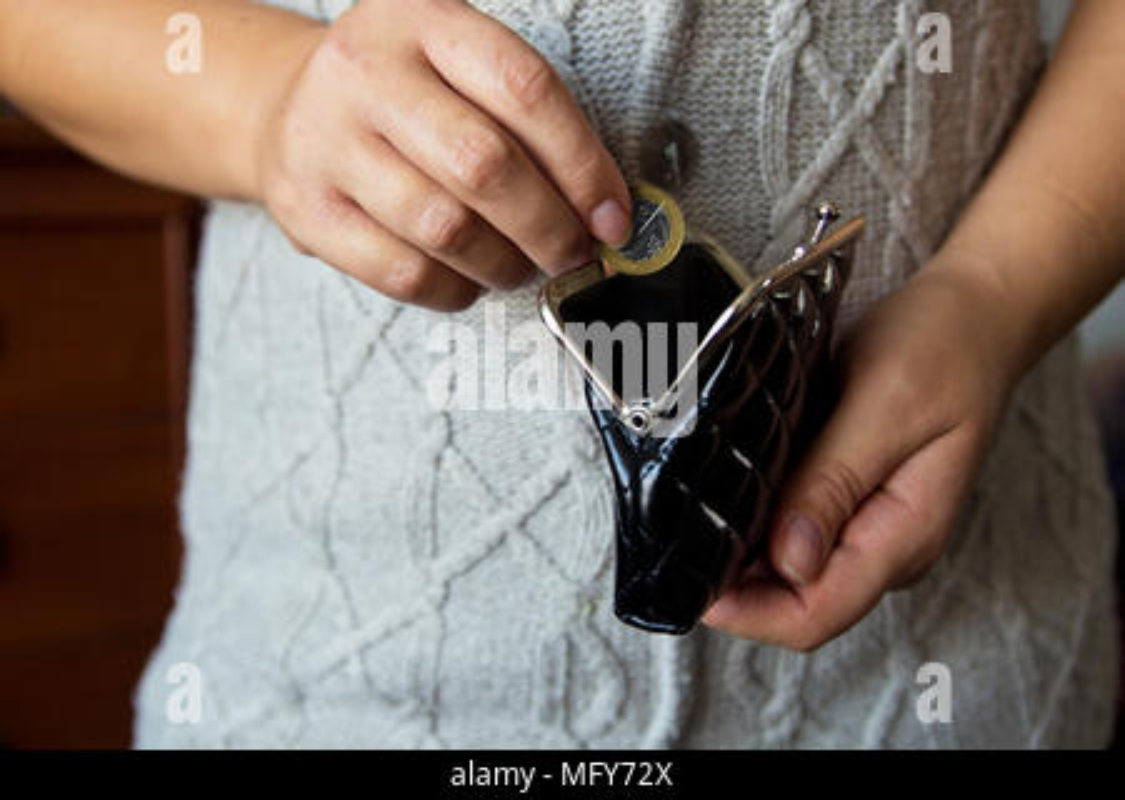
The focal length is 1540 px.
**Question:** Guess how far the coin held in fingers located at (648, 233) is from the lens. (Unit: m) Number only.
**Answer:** 0.403

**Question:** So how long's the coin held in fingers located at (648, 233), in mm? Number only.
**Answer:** 23

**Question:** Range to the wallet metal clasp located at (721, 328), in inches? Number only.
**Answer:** 15.1

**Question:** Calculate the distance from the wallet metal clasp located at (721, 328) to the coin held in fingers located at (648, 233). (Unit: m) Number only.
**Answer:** 0.037

